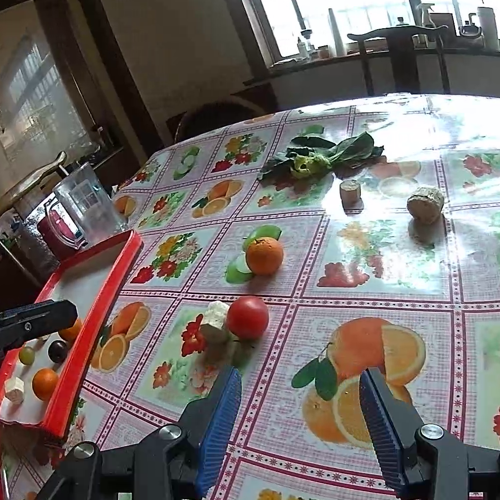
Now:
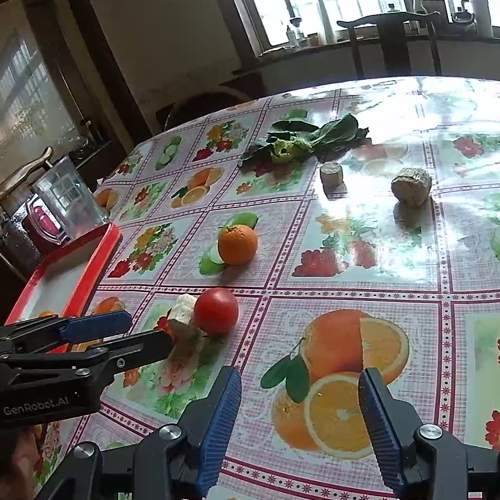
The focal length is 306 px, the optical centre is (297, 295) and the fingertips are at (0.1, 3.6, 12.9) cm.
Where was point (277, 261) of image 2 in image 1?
[302, 272]
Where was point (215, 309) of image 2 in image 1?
[248, 316]
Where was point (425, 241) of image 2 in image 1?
[438, 256]
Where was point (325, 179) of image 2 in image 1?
[344, 196]
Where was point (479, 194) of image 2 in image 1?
[487, 212]
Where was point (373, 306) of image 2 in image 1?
[392, 314]
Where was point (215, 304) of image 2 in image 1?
[247, 311]
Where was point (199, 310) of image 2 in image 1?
[232, 316]
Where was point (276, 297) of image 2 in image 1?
[303, 305]
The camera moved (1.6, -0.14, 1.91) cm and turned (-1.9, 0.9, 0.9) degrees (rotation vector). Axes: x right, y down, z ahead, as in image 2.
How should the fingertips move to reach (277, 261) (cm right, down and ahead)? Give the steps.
Match in image 1: (302, 272)
Lens distortion: small
Corrected for the turn = (302, 272) rotated by (1.9, -0.9, -0.9) degrees = (297, 262)
Shift in x = 297 - 277 = 20 px
Pixels from centre = 297 - 297 = 0 px
Depth = (focal length * move right - pixels from centre * move ahead) / shift = (306 * 1.6 - 0 * 1.91) / 20 = (489.6 - 0) / 20 = 489.6 / 20 = 24.5 cm
Right of the camera = (x - centre x) * depth / focal length = (277 - 297) * 24.5 / 306 = -1.6 cm
Down from the camera = (y - centre y) * depth / focal length = (261 - 295) * 24.5 / 306 = -2.7 cm
Offset = (right, down, depth) - fingertips = (-1.6, -2.7, 24.5) - (0.1, 3.6, 12.9) = (-1.7, -6.3, 11.6) cm
Would closing now pinch that exact spot? no
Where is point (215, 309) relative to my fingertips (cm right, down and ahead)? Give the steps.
Match in image 1: (248, 316)
Lens distortion: too large to triangulate
Estimated depth ~ 19.4 cm
Right of the camera ~ -5.4 cm
Down from the camera ~ 1.0 cm
Offset = (right, down, depth) - fingertips = (-5.4, 1.0, 19.4) - (0.1, 3.6, 12.9) = (-5.5, -2.6, 6.5) cm
Would closing now pinch that exact spot? no
